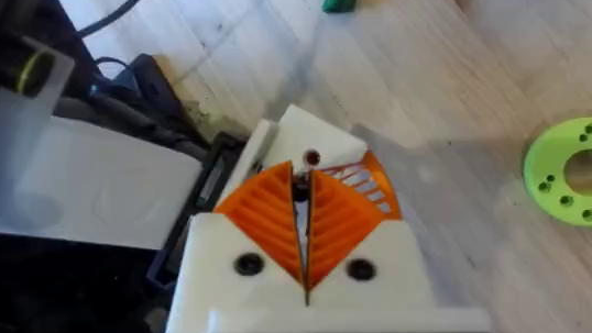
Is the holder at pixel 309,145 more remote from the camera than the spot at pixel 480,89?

no

